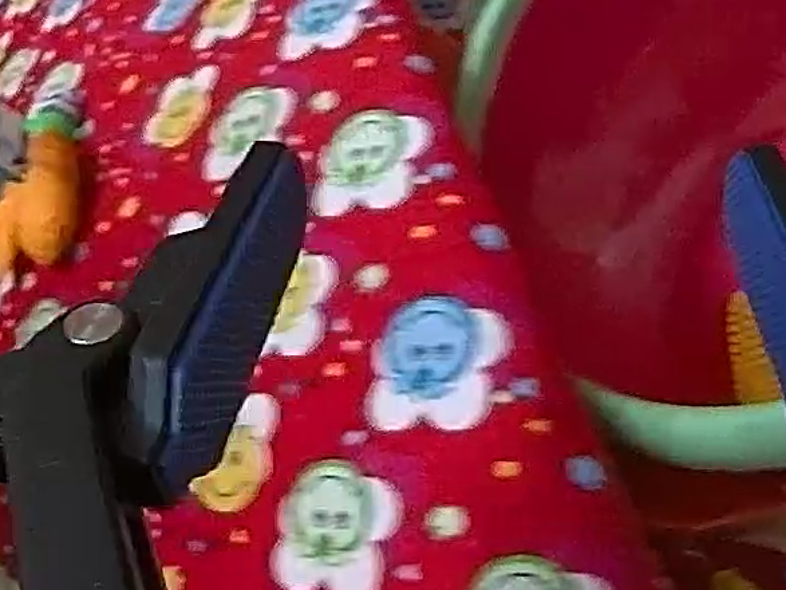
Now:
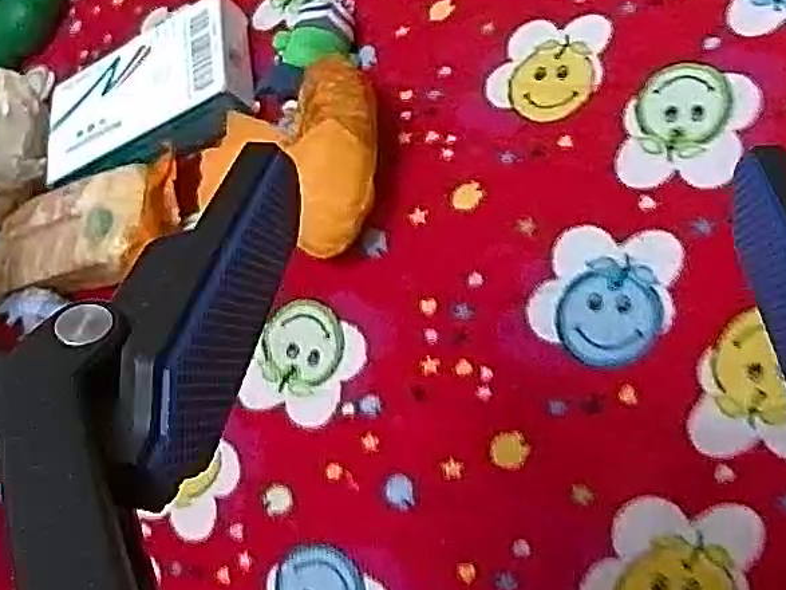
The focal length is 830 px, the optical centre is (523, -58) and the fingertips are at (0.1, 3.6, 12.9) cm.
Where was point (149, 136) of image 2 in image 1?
out of view
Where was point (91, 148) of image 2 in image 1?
out of view
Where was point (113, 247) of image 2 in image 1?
out of view
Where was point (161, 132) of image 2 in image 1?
out of view
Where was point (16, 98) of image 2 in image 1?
out of view
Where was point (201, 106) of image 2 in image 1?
out of view
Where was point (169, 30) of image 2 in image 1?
out of view
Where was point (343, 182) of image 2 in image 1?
[45, 204]
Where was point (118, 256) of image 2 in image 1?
out of view
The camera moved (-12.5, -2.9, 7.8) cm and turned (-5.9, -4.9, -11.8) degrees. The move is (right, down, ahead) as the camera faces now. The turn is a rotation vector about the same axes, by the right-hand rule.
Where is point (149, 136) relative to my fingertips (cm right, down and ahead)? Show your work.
Match in image 1: out of view, so can't triangulate
Estimated depth ~ 25.9 cm
Right of the camera ~ -12.8 cm
Down from the camera ~ 6.6 cm
Offset = (right, down, depth) - fingertips = (-12.8, 6.6, 25.9) - (0.1, 3.6, 12.9) = (-12.9, 3.0, 13.0) cm
Between the fingers? no
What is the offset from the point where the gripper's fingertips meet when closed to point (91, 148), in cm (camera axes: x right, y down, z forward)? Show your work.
Match in image 1: out of view, so can't triangulate
Estimated depth ~ 26.2 cm
Right of the camera ~ -15.5 cm
Down from the camera ~ 7.4 cm
Offset = (right, down, depth) - fingertips = (-15.5, 7.4, 26.2) - (0.1, 3.6, 12.9) = (-15.6, 3.8, 13.3) cm
Between the fingers? no
